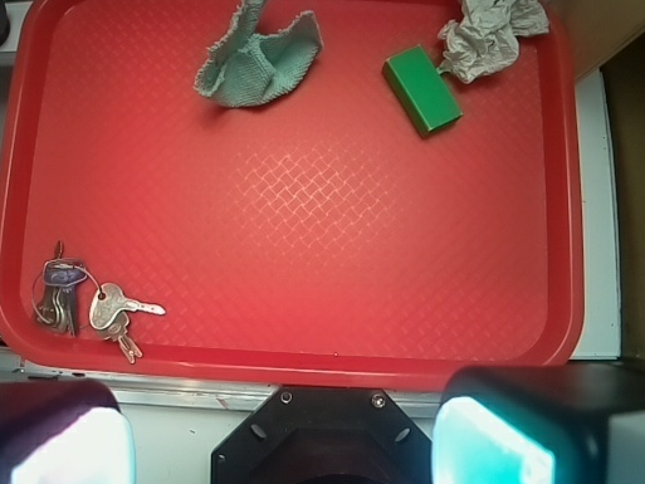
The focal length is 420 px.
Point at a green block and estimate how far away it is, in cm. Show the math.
Pixel: (420, 89)
Edge pixels: (399, 53), (443, 126)
Apparent size = √((443 - 399)² + (126 - 53)²) = 85 px
Physical size ≈ 6.5 cm
Depth = focal length × physical size / apparent size = 420 × 6.5 / 85 = 32.1 cm
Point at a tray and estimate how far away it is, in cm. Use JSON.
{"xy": [288, 371], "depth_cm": 27.9}
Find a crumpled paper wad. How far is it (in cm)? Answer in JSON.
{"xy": [492, 20], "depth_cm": 28.4}
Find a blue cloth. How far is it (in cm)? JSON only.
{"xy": [253, 59], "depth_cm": 29.1}
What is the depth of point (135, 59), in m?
0.32
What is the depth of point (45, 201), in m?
0.31
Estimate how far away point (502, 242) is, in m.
0.30
